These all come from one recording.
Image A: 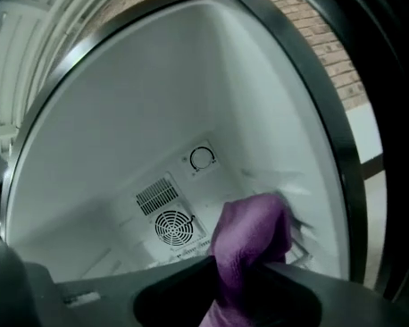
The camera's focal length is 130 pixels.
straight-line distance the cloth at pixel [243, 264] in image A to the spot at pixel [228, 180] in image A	17.9 cm
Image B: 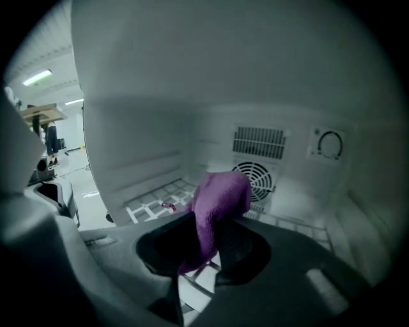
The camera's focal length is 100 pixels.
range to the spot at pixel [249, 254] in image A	7.2 cm
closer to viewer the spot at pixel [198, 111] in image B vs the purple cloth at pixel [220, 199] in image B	the purple cloth at pixel [220, 199] in image B
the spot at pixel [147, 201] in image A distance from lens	26.3 cm
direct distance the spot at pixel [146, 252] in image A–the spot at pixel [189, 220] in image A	14.2 cm
